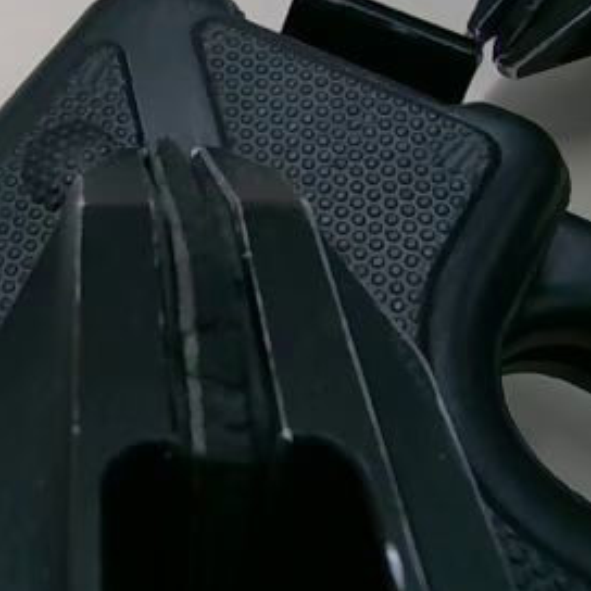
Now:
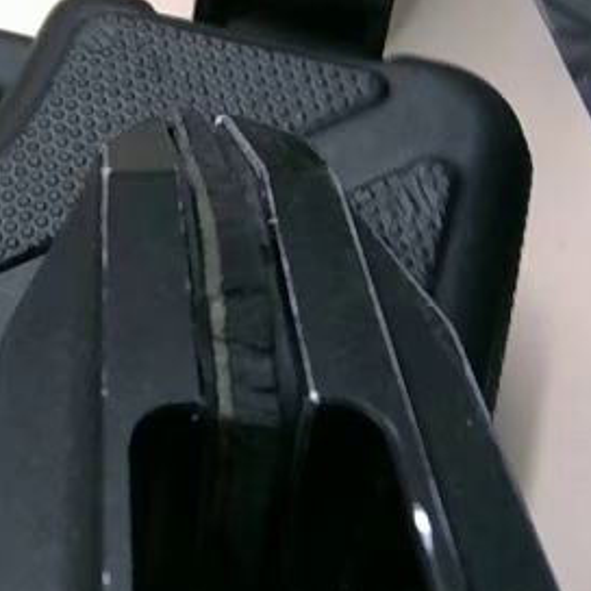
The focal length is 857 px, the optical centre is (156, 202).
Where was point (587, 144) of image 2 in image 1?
out of view
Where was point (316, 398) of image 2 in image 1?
on the gripper
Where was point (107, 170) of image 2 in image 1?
on the gripper
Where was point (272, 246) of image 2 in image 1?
on the gripper
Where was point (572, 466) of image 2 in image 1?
out of view
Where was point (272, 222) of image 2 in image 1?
on the gripper
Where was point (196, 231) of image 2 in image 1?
on the gripper
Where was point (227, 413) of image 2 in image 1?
on the gripper
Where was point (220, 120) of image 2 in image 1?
on the gripper
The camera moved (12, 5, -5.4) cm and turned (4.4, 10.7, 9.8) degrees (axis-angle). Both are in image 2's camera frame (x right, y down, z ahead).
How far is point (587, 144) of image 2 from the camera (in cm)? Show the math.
In image 1: out of view, so can't triangulate
Depth ≈ 18.7 cm
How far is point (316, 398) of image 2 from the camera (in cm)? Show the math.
In image 1: it moves with the camera, so can't triangulate
Depth ≈ 5.7 cm
